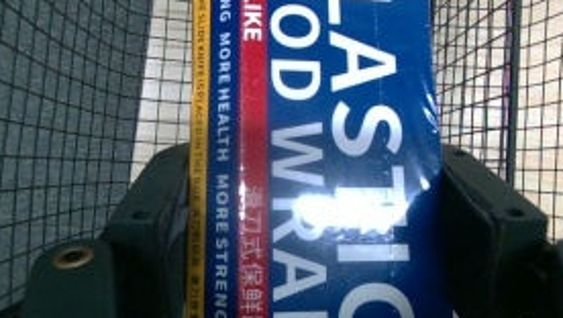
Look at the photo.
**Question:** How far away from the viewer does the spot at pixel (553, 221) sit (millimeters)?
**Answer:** 324

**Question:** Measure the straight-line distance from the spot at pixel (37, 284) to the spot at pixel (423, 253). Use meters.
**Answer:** 0.066

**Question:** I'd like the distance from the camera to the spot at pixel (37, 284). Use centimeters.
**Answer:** 6.0

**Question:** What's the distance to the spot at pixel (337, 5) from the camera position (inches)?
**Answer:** 3.6

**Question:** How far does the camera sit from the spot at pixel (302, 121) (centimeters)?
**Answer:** 8.6

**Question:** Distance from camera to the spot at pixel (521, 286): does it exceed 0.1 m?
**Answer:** No.

